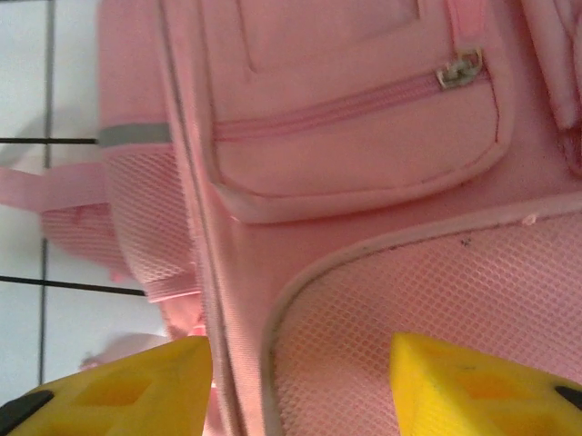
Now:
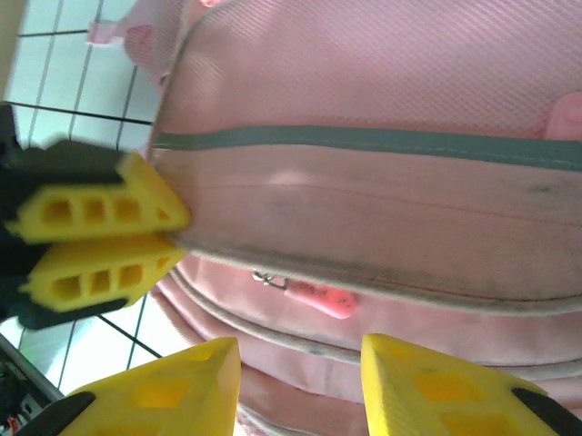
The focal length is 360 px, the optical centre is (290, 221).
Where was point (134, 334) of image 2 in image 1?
out of view
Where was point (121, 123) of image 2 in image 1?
[42, 288]
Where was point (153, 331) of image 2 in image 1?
out of view
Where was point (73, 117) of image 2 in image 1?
out of view
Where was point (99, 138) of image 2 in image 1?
[2, 311]
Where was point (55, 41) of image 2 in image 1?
out of view
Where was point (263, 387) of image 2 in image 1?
out of view
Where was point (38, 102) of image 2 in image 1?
out of view
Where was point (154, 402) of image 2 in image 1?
on the gripper
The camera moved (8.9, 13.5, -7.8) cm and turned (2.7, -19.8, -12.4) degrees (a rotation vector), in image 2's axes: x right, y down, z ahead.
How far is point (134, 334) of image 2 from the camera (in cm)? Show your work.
Match in image 1: out of view, so can't triangulate
Depth ≈ 33.1 cm
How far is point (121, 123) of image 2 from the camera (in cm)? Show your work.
Match in image 1: (42, 288)
Lens distortion: small
Without the rotation = (42, 288) rotated by (-2.7, 19.8, 12.4) degrees = (185, 259)
Parallax in y = 259 − 123 = 136 px
Pixels from centre = 259 − 221 = 38 px
Depth = (focal length × move down − pixels from centre × move ahead) ÷ parallax = (360 × 13.5 − 38 × (-7.8)) ÷ 136 = (4860 − (-296.4)) ÷ 136 = 5156.4 ÷ 136 = 37.9 cm
